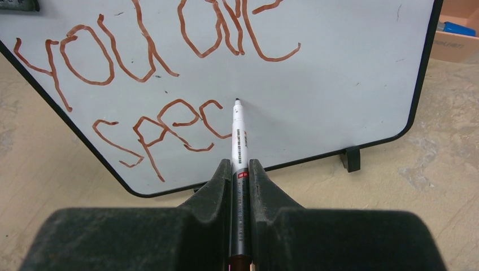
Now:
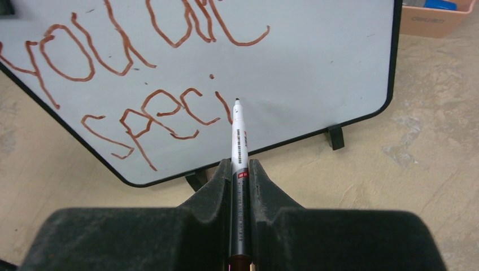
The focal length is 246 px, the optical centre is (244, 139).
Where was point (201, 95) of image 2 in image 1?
[222, 107]
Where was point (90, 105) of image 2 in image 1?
[104, 110]
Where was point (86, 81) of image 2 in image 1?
[104, 85]
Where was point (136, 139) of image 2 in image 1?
[147, 148]
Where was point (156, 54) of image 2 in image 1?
[180, 62]
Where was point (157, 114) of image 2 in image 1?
[173, 124]
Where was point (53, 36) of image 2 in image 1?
[76, 37]
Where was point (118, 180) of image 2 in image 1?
[122, 189]
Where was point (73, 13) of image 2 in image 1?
[101, 15]
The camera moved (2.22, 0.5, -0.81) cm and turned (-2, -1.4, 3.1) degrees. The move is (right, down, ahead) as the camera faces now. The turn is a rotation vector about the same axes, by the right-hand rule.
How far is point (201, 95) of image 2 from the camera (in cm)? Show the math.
Same point in image 1: (222, 107)
Lens distortion: small
With the camera's turn undone = (222, 107) rotated by (2, 1.4, -3.1) degrees = (226, 99)
Parallax in x = 226 − 201 = 25 px
Pixels from centre = 226 − 244 = -18 px
Depth = (focal length × move right − pixels from centre × move ahead) / parallax = (246 × 2.22 − (-18) × (-0.81)) / 25 = (546.12 − 14.58) / 25 = 531.54 / 25 = 21.3 cm
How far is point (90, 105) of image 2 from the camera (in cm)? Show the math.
Same point in image 1: (104, 110)
Lens distortion: small
With the camera's turn undone = (104, 110) rotated by (2, 1.4, -3.1) degrees = (110, 109)
Parallax in x = 110 − 90 = 20 px
Pixels from centre = 110 − 244 = -134 px
Depth = (focal length × move right − pixels from centre × move ahead) / parallax = (246 × 2.22 − (-134) × (-0.81)) / 20 = (546.12 − 108.54) / 20 = 437.58 / 20 = 21.9 cm
